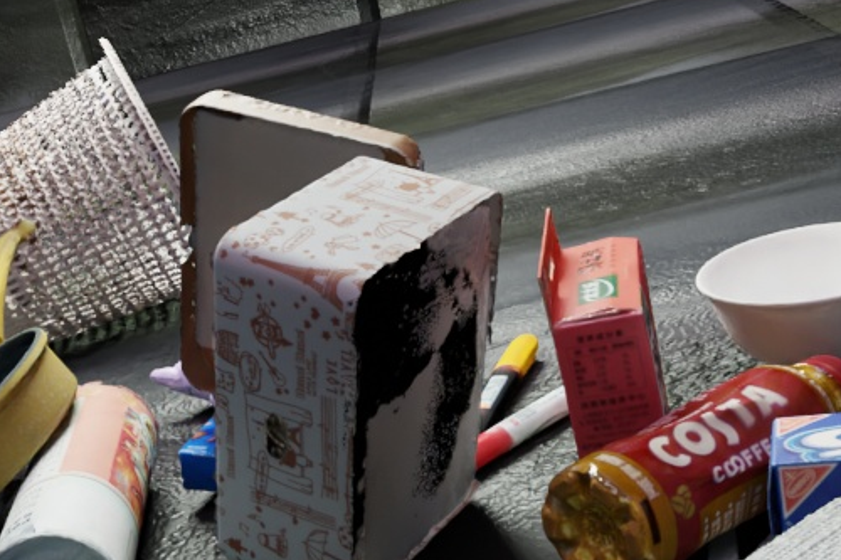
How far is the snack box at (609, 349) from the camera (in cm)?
74.8
